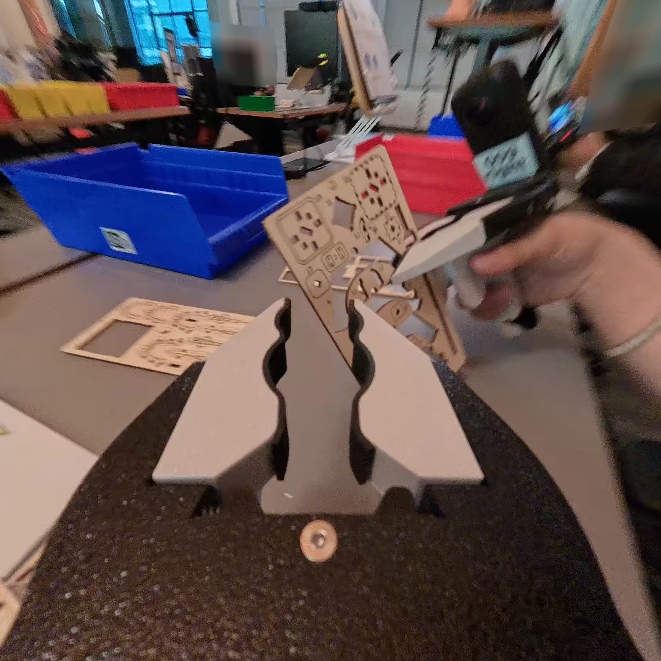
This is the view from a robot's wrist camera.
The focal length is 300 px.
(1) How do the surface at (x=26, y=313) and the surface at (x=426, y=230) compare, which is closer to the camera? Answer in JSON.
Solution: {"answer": "surface at (x=426, y=230)"}
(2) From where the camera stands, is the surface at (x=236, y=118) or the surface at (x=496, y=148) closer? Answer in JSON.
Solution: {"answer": "surface at (x=496, y=148)"}
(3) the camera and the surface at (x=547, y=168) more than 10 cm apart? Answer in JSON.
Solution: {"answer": true}
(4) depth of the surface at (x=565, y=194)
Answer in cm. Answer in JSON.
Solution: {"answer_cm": 75.6}
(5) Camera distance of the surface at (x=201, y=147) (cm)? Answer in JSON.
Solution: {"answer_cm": 478.8}
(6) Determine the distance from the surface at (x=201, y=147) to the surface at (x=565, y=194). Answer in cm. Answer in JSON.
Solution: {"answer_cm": 547.2}
